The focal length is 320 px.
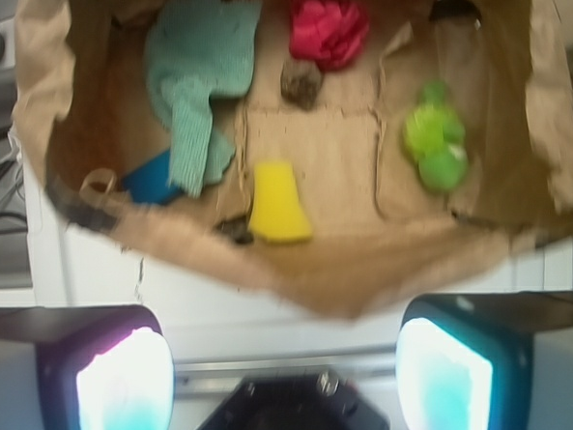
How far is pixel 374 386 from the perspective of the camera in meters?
0.24

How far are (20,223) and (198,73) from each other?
0.18 meters

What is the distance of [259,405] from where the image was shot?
22.2 centimetres

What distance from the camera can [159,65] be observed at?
0.765ft

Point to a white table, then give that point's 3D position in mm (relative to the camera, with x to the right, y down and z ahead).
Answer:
[269,309], at (-13, 72, 242)

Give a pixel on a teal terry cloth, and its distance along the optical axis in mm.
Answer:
[197,74], 232 mm

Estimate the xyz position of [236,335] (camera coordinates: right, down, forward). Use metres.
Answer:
(-0.038, 0.091, 0.238)

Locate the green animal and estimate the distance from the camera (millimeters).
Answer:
(436, 149), 231 millimeters

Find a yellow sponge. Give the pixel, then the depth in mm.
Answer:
(277, 204), 234 mm

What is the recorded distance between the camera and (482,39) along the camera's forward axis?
0.22 m

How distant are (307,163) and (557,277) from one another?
0.779 feet

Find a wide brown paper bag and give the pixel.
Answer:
[298, 266]

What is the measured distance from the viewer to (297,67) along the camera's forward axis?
0.22 metres

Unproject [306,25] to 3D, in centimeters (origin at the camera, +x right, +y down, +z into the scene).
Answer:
(1.4, -12.8, 21.1)

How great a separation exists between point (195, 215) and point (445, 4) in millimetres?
252

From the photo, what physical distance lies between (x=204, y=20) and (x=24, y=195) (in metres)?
0.19

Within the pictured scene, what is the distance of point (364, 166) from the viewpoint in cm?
25.9

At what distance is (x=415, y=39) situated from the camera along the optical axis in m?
0.25

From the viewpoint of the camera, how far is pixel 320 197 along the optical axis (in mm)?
256
